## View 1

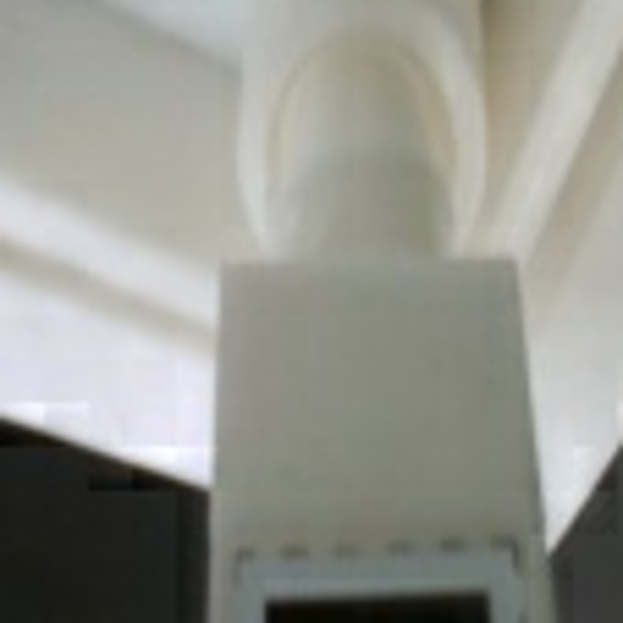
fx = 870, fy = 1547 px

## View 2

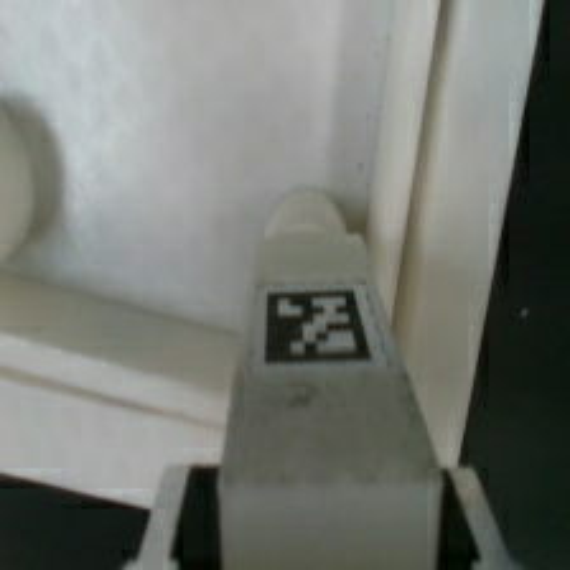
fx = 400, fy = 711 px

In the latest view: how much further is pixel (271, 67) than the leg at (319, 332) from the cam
About 0.049 meters.
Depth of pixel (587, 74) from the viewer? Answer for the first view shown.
About 0.112 meters.
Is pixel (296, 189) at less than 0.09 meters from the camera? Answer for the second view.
No.
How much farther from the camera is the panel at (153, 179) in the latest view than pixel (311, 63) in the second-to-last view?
0.031 meters.
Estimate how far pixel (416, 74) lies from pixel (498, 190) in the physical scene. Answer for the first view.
About 0.029 meters.
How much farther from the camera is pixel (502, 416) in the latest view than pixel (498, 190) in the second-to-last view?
0.028 meters.
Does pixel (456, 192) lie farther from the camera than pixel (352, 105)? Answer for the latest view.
No.
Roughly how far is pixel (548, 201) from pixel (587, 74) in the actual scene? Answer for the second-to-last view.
About 0.012 meters.
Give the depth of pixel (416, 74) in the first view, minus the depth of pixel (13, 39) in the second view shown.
-0.030 meters.
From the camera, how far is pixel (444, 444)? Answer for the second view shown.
About 0.125 meters.
